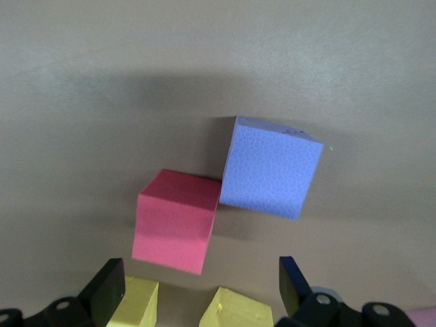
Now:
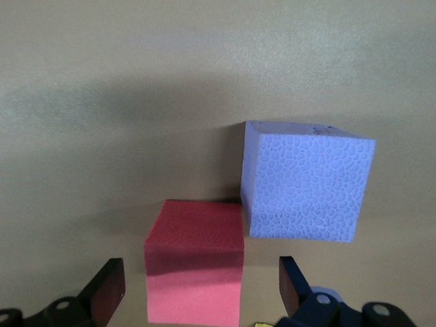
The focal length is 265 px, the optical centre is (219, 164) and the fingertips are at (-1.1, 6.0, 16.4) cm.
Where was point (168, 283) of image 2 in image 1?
[152, 229]
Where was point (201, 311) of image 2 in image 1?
[173, 256]
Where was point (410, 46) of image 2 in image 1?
[376, 78]
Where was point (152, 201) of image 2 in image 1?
[151, 168]
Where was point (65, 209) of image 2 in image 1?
[82, 164]
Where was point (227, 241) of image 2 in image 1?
[203, 204]
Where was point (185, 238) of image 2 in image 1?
[171, 196]
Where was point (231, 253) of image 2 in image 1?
[203, 213]
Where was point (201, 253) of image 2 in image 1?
[181, 209]
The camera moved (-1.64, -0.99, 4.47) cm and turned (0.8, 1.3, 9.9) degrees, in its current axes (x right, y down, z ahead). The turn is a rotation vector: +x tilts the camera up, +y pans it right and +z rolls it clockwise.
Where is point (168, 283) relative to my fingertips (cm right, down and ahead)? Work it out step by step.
Match in image 1: (152, 229)
Lens distortion: small
Without the rotation = (152, 229) rotated by (-0.8, -1.3, -9.9) degrees = (158, 244)
Parallax in y = 244 − 283 = -39 px
Pixels from centre = 244 − 164 = 80 px
Depth = (focal length × move down − pixels from centre × move ahead) ÷ parallax = (265 × (-0.99) − 80 × 4.47) ÷ (-39) = (-262.35 − 357.6) ÷ (-39) = -619.95 ÷ (-39) = 15.9 cm
Right of the camera = (x − centre x) × depth ÷ focal length = (168 − 219) × 15.9 ÷ 265 = -3.1 cm
Down from the camera = (y − centre y) × depth ÷ focal length = (283 − 164) × 15.9 ÷ 265 = 7.1 cm
From the fingertips = (right, down, depth) − fingertips = (-3.1, 7.1, 15.9) − (-1.1, 6.0, 16.4) = (-2.0, 1.1, -0.5) cm
Between the fingers? maybe
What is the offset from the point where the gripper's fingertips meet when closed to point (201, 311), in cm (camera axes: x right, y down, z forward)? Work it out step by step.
Match in image 1: (173, 256)
Lens distortion: small
Without the rotation = (173, 256) rotated by (-0.8, -1.3, -9.9) degrees = (184, 268)
Parallax in y = 268 − 311 = -43 px
Pixels from centre = 268 − 164 = 104 px
Depth = (focal length × move down − pixels from centre × move ahead) ÷ parallax = (265 × (-0.99) − 104 × 4.47) ÷ (-43) = (-262.35 − 464.88) ÷ (-43) = -727.23 ÷ (-43) = 16.9 cm
Right of the camera = (x − centre x) × depth ÷ focal length = (201 − 219) × 16.9 ÷ 265 = -1.1 cm
Down from the camera = (y − centre y) × depth ÷ focal length = (311 − 164) × 16.9 ÷ 265 = 9.4 cm
From the fingertips = (right, down, depth) − fingertips = (-1.1, 9.4, 16.9) − (-1.1, 6.0, 16.4) = (0.0, 3.4, 0.5) cm
Between the fingers? no
